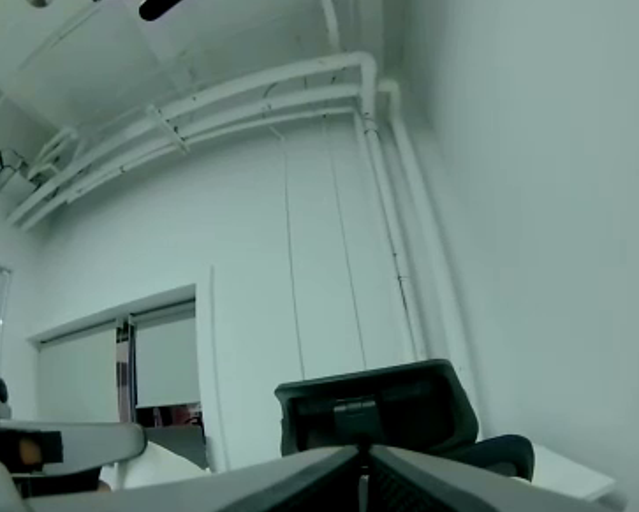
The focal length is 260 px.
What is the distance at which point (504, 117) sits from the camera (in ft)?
2.821

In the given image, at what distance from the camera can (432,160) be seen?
1548 mm

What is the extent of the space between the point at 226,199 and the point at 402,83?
157.9 cm

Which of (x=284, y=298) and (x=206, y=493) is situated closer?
(x=206, y=493)

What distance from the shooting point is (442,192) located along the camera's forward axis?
1.432 m

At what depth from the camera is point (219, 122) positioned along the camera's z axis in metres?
1.751

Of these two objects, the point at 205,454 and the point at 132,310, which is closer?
the point at 205,454

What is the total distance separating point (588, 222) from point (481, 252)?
700 mm

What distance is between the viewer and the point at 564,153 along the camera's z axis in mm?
581

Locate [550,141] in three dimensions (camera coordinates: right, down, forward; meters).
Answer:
(0.676, -0.398, 0.634)

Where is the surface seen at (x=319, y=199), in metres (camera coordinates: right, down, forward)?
(-0.003, -0.326, 1.583)

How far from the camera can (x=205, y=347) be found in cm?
133.4

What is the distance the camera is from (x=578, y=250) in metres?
0.559

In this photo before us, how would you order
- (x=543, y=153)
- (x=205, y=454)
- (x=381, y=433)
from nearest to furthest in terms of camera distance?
(x=381, y=433) < (x=543, y=153) < (x=205, y=454)

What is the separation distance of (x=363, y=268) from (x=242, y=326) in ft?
2.285

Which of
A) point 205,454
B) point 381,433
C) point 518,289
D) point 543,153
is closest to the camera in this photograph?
point 381,433

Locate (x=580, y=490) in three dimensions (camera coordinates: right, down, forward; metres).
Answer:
(0.597, 0.523, 0.277)

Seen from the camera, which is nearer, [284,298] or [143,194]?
[284,298]

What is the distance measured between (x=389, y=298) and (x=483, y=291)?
0.471m

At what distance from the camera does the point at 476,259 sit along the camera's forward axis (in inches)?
47.99

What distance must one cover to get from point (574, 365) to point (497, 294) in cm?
53.8

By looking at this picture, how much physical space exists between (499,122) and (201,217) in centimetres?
169.5

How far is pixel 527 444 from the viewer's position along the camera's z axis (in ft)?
0.873
